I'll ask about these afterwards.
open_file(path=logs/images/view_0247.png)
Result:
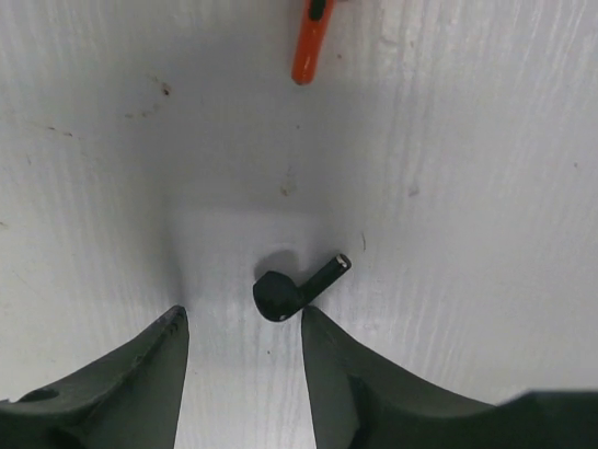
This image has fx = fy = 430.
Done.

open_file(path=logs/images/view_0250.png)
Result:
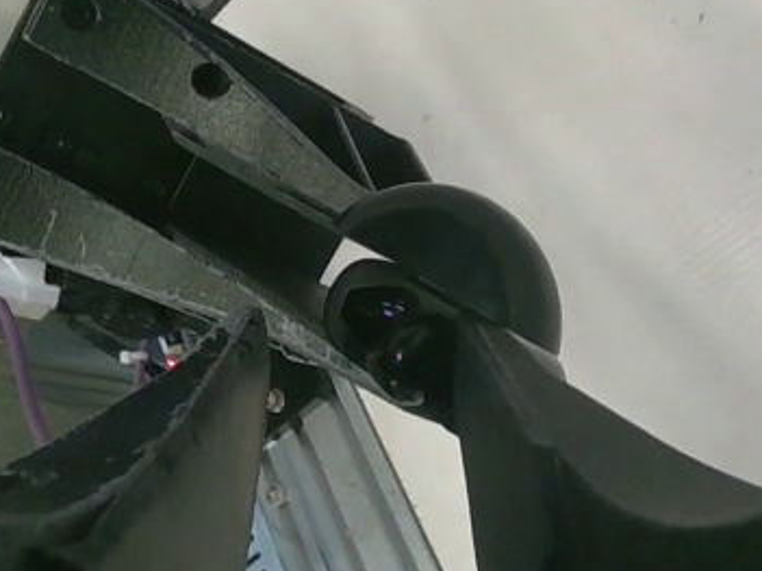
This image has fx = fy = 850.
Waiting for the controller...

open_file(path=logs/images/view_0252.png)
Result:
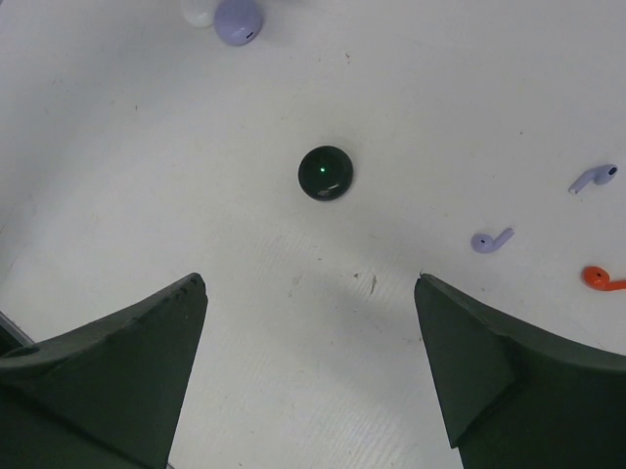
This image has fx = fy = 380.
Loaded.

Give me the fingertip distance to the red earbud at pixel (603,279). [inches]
Distance from the fingertips to the red earbud at pixel (603,279): 10 inches.

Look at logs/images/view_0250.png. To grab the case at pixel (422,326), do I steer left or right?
Compared with the jaws, the case at pixel (422,326) is off to the right.

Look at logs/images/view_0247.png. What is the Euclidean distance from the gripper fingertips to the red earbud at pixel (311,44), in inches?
Measured at the fingertips, my distance to the red earbud at pixel (311,44) is 3 inches.

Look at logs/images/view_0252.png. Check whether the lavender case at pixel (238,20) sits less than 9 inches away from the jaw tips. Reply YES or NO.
NO

